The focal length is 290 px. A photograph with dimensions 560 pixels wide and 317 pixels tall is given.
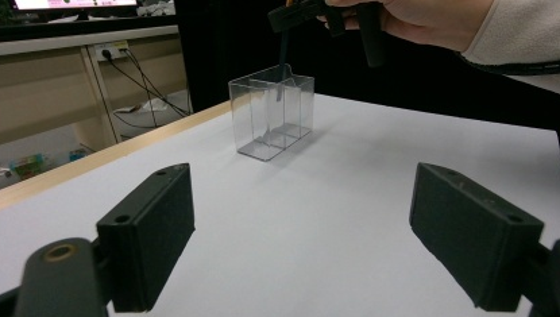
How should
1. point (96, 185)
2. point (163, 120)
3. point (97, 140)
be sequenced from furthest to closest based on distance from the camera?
1. point (163, 120)
2. point (97, 140)
3. point (96, 185)

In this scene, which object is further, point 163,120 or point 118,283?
point 163,120

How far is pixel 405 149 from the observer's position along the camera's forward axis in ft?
1.386

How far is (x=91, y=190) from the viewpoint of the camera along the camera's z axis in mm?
343

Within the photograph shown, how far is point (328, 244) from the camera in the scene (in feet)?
0.863

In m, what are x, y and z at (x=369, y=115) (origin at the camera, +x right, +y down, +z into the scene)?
(0.164, -0.079, 0.538)

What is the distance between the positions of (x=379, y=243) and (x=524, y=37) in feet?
0.809

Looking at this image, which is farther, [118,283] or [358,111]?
[358,111]

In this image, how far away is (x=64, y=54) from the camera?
1340mm

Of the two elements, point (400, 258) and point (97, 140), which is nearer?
point (400, 258)

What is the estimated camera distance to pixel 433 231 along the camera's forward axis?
0.090 metres

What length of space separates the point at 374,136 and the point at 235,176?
0.229 meters

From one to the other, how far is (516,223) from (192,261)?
9.29 inches

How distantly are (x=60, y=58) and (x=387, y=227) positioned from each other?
162.5cm

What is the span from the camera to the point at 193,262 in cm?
24.7

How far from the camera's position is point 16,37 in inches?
34.56

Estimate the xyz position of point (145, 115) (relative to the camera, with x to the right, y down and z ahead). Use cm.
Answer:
(-102.4, -32.8, 220.6)

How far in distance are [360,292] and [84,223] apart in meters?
0.272

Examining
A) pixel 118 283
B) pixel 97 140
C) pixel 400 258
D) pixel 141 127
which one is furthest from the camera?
pixel 141 127

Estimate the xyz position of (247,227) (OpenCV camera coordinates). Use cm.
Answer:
(-3.1, 6.7, 28.4)

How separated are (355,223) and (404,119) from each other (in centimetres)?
30.6

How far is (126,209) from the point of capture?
0.223ft

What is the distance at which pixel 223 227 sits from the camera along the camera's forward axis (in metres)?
0.285
